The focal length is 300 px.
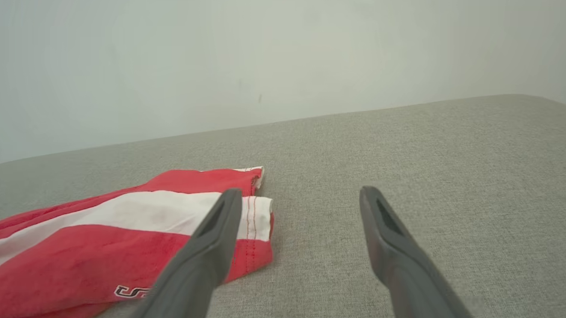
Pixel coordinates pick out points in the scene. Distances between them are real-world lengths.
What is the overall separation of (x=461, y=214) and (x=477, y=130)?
0.17 meters

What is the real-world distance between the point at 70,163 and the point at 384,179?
453 millimetres

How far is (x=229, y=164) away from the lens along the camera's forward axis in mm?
361

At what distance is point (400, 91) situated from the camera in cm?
62.8

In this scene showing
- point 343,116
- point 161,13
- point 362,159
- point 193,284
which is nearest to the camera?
point 193,284

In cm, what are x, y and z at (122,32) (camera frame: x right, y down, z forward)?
(-32.1, -25.4, 64.6)

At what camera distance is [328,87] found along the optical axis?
644mm

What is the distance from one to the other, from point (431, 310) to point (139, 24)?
2.366ft

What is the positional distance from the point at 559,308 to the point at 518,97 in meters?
0.42

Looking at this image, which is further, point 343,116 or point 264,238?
point 343,116

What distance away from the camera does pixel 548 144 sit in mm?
290

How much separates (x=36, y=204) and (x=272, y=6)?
493 millimetres

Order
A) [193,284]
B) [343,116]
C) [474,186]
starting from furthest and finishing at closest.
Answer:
[343,116] → [474,186] → [193,284]

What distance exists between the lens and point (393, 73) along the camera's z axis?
616mm

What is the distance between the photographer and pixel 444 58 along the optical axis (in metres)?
0.59

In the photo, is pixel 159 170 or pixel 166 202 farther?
pixel 159 170

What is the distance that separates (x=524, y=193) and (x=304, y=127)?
28.1 cm

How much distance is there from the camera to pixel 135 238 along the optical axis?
0.674ft

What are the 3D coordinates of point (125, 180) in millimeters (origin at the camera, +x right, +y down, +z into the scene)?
(-188, 27, 371)

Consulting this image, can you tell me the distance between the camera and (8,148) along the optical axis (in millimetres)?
798

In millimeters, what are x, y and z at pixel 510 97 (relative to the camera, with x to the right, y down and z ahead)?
(374, -104, 457)

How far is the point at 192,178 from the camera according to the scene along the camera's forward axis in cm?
27.2

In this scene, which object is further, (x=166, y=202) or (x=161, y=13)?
(x=161, y=13)
